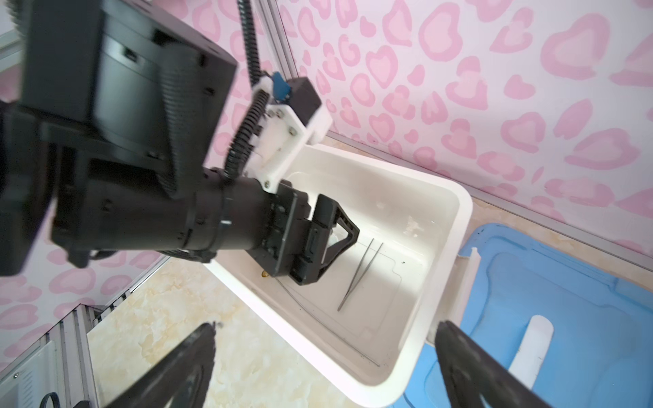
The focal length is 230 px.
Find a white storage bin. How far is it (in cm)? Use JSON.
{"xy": [409, 208], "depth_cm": 33.7}
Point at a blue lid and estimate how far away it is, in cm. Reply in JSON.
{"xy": [576, 383], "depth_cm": 26.6}
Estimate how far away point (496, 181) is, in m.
0.438
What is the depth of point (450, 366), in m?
0.083
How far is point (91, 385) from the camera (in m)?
0.416
